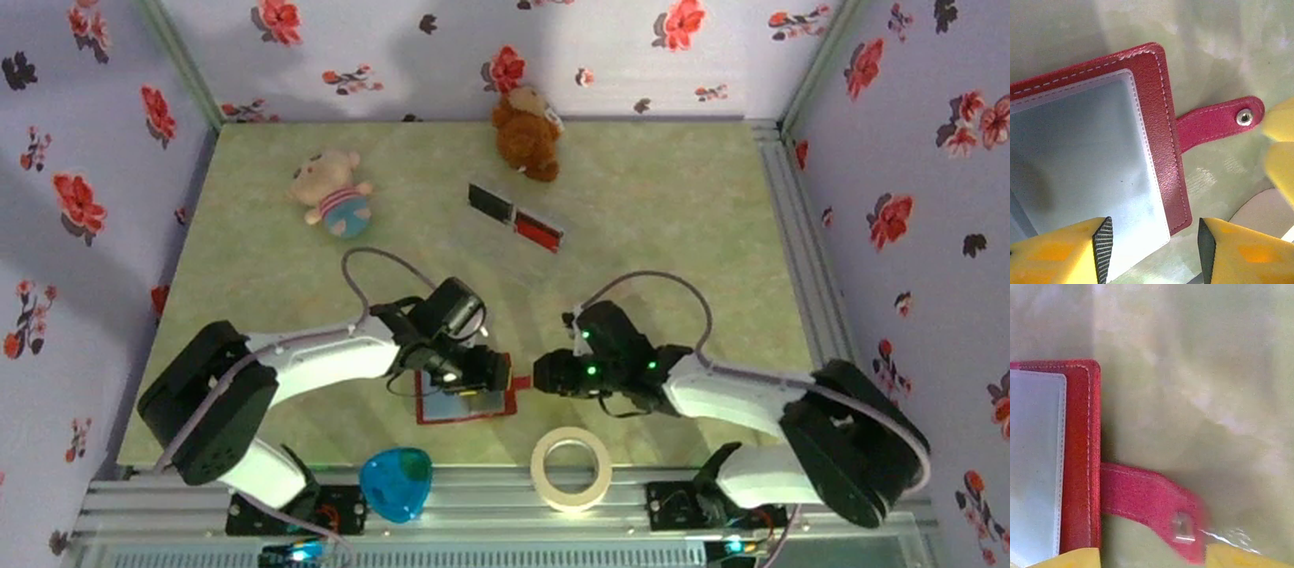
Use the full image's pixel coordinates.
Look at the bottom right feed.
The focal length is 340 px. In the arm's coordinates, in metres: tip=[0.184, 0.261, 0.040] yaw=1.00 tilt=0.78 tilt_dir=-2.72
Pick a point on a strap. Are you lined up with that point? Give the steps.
Strap: pixel (1153, 506)
Spot straight below the gripper: (1209, 531)
Offset right in the picture: about -0.023 m
Offset up in the picture: about 0.005 m
Picture right, in the arm's axes = (cos(yaw), sin(yaw)) = (cos(1.00), sin(1.00)) = (0.540, 0.841)
Picture up, in the arm's axes = (-sin(yaw), cos(yaw)) = (-0.841, 0.540)
Move = offset right * picture right + offset up * picture up = -0.023 * (0.540, 0.841) + 0.005 * (-0.841, 0.540) = (-0.017, -0.017) m
Goal = tip + move = (0.184, 0.261) + (-0.017, -0.017) = (0.167, 0.244) m
Length of the move = sqrt((-0.017)^2 + (-0.017)^2) = 0.024 m
Lined up (within 0.02 m)? 0.024 >= 0.02, so no
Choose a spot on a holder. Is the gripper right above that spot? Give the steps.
Holder: pixel (1079, 454)
Spot straight below the gripper: (1209, 531)
Offset right in the picture: about -0.050 m
Offset up in the picture: about 0.025 m
Picture right, in the arm's axes = (cos(yaw), sin(yaw)) = (cos(1.00), sin(1.00)) = (0.540, 0.841)
Picture up, in the arm's axes = (-sin(yaw), cos(yaw)) = (-0.841, 0.540)
Move = offset right * picture right + offset up * picture up = -0.050 * (0.540, 0.841) + 0.025 * (-0.841, 0.540) = (-0.048, -0.029) m
Goal = tip + move = (0.184, 0.261) + (-0.048, -0.029) = (0.136, 0.232) m
Length of the move = sqrt((-0.048)^2 + (-0.029)^2) = 0.056 m
Lined up (within 0.02 m)? 0.056 >= 0.02, so no
